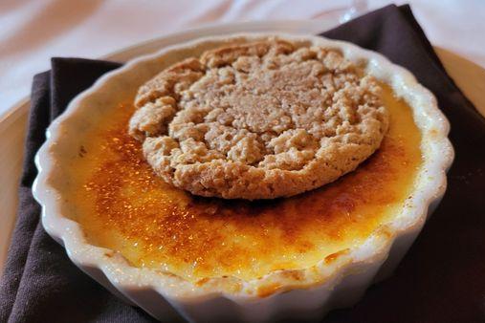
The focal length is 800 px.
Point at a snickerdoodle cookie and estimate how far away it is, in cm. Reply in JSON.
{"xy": [259, 120], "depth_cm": 23.9}
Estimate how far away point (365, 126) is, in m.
0.236
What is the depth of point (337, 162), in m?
0.225
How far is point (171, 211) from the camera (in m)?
0.224
